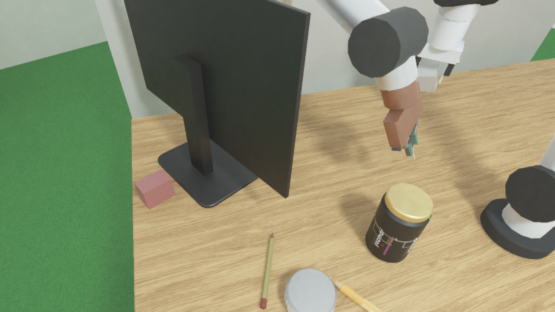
Measured from the camera, the jar at (x=398, y=222) is 498 millimetres away.
Relative to the camera, the monitor at (x=225, y=88) sits at a depth of 519 millimetres.
Weighing the spot at (x=296, y=77) against the pencil at (x=267, y=273) for camera distance, the nearer is the spot at (x=296, y=77).
Measured from the camera, the closer of the can at (x=310, y=291) and the spot at (x=163, y=86) is the can at (x=310, y=291).
